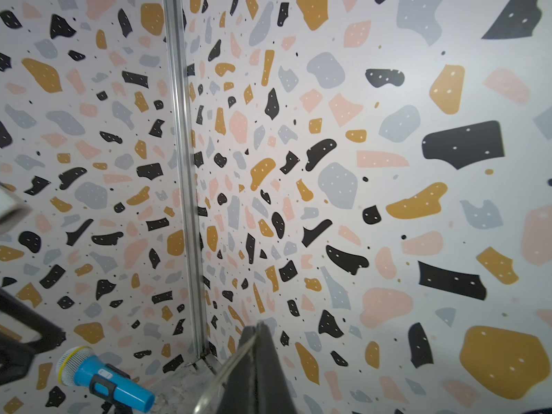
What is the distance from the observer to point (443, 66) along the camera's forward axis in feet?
0.761

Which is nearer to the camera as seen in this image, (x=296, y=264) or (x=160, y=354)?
(x=296, y=264)

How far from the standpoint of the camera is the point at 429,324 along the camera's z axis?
0.268m

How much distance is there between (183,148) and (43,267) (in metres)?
0.367

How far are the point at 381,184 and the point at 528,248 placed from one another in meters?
0.124

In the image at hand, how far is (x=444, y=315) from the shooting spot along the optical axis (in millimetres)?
257

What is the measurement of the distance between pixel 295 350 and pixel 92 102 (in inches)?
23.86

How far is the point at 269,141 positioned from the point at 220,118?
15.3 cm

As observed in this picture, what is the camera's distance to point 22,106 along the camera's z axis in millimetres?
383

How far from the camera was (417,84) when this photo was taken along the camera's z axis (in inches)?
9.72

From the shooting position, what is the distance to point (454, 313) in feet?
0.822

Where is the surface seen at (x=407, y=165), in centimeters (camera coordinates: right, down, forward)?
(13.9, -4.2, 26.2)

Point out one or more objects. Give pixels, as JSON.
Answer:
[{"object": "wire", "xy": [227, 370]}]

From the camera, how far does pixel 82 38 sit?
0.429 meters

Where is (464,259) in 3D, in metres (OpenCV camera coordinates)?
(0.179, 0.047, 0.240)

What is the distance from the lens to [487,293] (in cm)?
23.2

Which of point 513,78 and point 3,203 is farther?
point 513,78

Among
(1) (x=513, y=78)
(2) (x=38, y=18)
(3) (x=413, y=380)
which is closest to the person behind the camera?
(1) (x=513, y=78)
